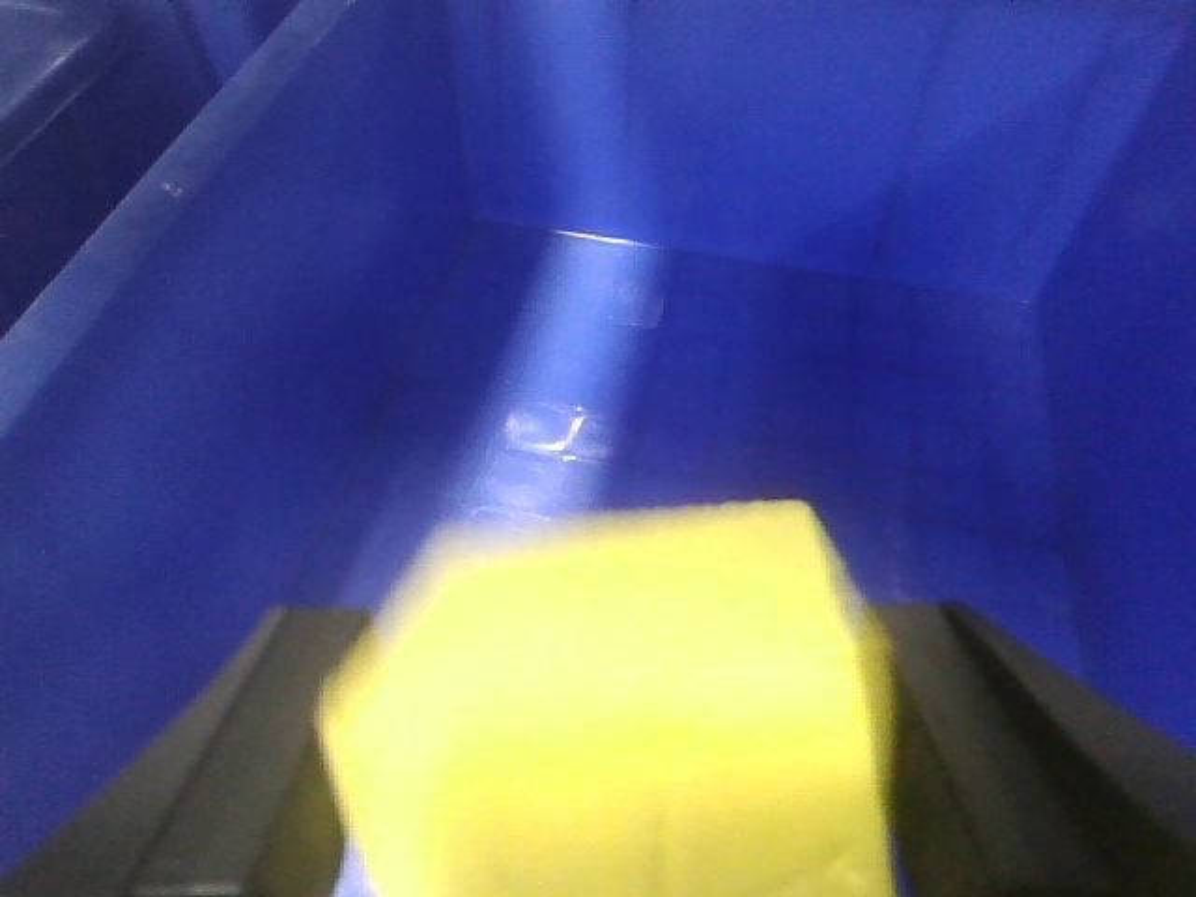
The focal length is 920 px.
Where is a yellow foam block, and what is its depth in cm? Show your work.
Location: (612, 709)
Edges: (326, 741), (863, 695)
Apparent span = sqrt((863 - 326)**2 + (741 - 695)**2) = 539 px
Actual span ~ 5.1 cm
Distance = focal length * actual span / apparent span = 920 * 5.1 / 539 = 8.7 cm
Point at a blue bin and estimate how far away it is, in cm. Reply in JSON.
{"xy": [520, 262], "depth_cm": 51.4}
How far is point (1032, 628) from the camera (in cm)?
37.2
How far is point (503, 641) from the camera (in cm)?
9.1
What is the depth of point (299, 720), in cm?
9.0
